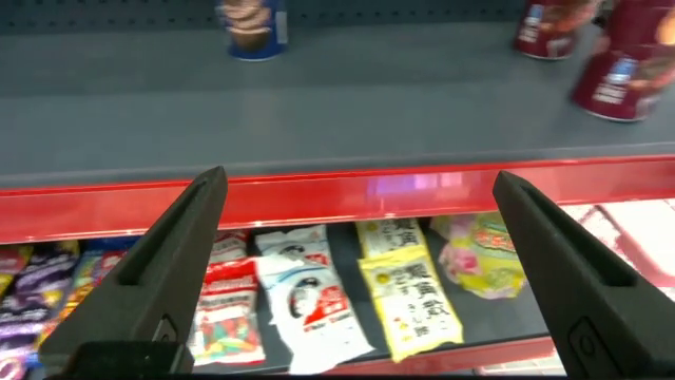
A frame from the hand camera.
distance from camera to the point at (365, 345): 47.9 cm
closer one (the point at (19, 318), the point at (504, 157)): the point at (504, 157)
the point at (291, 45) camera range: 36.5 cm
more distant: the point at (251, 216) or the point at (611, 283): the point at (251, 216)
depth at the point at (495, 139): 25.2 cm
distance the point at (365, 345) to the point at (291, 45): 39.2 cm
